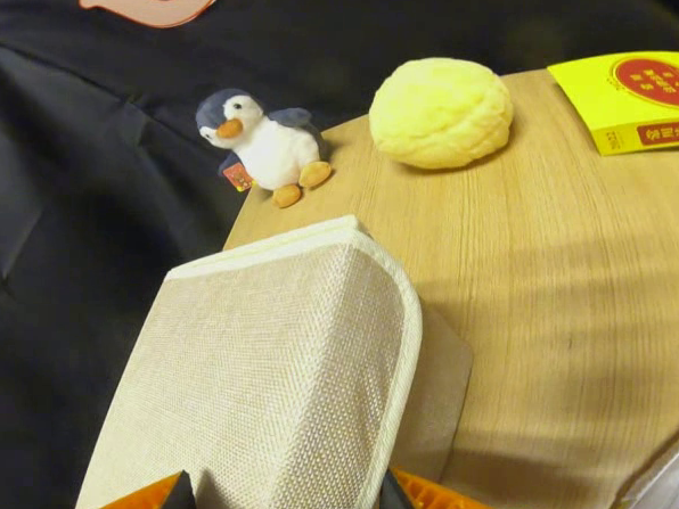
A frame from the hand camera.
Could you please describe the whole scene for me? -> A light wooden table holds a plush penguin, a round yellow bun-shaped object and a yellow box with red markings. A large beige fabric-covered box with pale trim fills much of the foreground, with orange gripper tips visible at the bottom edge. Dark fabric hangs behind the table.
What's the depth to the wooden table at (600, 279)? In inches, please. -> approximately 10.1 inches
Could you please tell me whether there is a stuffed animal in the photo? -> Yes, there is a stuffed animal in the photo.
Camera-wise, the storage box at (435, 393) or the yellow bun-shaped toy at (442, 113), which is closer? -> the storage box
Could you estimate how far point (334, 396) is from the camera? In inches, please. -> approximately 5.2 inches
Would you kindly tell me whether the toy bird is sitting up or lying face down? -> The toy bird is sitting up, leaning a little to one side.
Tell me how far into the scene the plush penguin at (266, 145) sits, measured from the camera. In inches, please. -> approximately 21.6 inches
